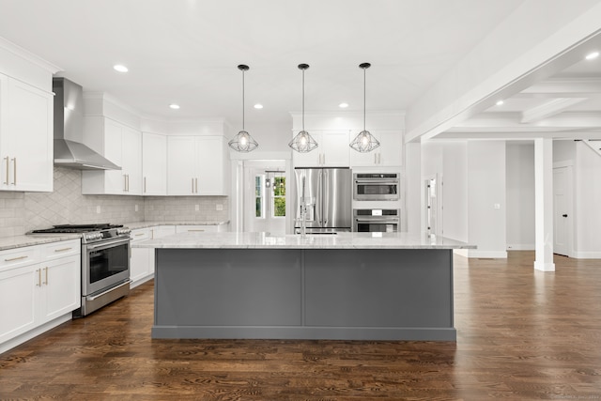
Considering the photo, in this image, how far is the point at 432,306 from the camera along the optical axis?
294cm

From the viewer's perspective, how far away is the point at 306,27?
286 centimetres

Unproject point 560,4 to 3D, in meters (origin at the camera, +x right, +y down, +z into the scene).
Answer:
(1.63, -1.23, 2.14)

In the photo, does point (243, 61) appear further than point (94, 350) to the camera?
Yes

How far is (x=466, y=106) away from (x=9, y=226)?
15.5 ft

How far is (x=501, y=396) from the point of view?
6.81 feet

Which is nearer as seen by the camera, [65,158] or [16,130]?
[16,130]

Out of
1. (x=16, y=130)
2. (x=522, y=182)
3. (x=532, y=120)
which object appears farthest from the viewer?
(x=522, y=182)

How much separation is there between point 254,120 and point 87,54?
300 centimetres

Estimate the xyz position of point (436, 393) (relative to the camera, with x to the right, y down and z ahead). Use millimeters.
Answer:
(843, 1196, 2115)

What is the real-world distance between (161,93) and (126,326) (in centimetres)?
292

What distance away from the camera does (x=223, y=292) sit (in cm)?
299

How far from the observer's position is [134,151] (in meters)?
5.25

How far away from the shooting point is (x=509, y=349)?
2721mm

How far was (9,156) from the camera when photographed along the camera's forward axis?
3.09m

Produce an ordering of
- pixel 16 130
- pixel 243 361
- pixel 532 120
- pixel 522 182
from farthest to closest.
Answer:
pixel 522 182 → pixel 532 120 → pixel 16 130 → pixel 243 361

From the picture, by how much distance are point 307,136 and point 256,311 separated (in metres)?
1.83

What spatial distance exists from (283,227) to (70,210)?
4.34 m

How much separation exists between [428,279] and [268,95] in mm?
3109

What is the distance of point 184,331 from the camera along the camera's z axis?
2.98 metres

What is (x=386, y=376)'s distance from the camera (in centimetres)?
233

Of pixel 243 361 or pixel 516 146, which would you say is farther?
pixel 516 146

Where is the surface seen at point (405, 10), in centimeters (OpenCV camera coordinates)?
(80, -145, 261)
